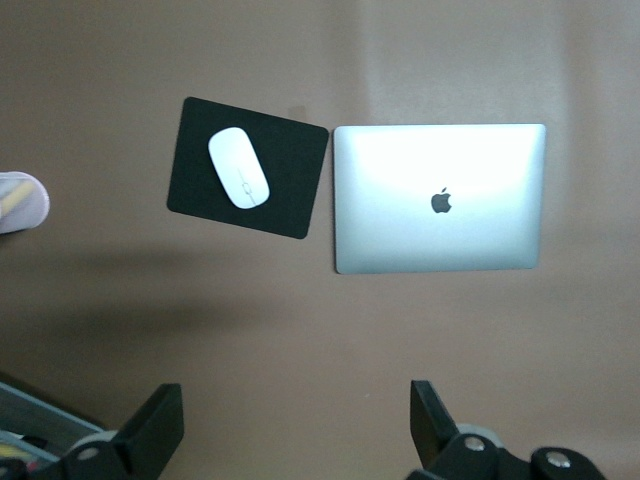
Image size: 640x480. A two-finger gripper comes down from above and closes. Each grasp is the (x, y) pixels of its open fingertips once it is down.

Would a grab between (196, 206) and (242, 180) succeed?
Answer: No

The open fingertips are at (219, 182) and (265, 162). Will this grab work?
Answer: Yes

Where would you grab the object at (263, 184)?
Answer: [[215, 178], [265, 157]]

